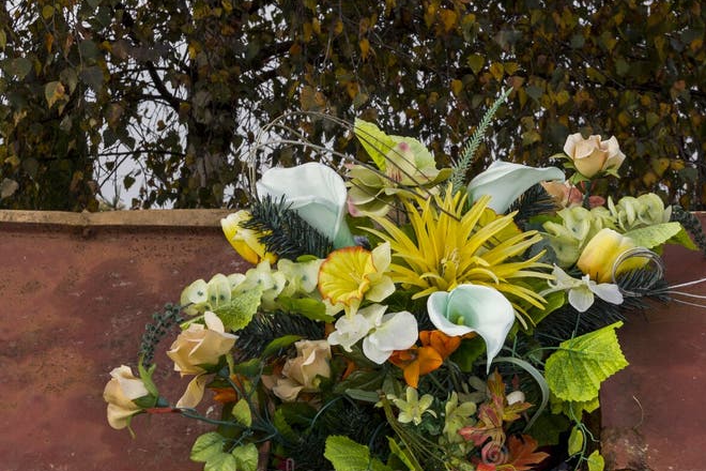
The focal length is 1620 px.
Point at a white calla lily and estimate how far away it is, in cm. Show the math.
Position in the image: (508, 182)
Edge pixels: (467, 193), (562, 169)
Size in pixels = √((562 - 467)² + (193 - 169)²) = 98 px
Physical size ≈ 9.0 cm
Depth = focal length × physical size / size in pixels = 1620 × 9.0 / 98 = 148.8 cm
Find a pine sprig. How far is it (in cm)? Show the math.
Position in the image: (476, 140)
Edge pixels: (451, 187), (509, 87)
Size in pixels = √((509 - 451)² + (187 - 87)²) = 116 px
Physical size ≈ 10.5 cm
Depth = focal length × physical size / size in pixels = 1620 × 10.5 / 116 = 146.6 cm
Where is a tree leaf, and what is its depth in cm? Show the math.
Position in the image: (584, 364)
Edge pixels: (551, 390), (620, 324)
Size in pixels = √((620 - 551)² + (390 - 324)²) = 95 px
Physical size ≈ 8.4 cm
Depth = focal length × physical size / size in pixels = 1620 × 8.4 / 95 = 143.2 cm
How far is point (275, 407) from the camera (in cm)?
144.9
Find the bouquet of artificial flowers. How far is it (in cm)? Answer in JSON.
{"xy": [416, 328], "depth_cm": 136.7}
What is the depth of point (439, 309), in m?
1.40
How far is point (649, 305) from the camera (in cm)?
155.8
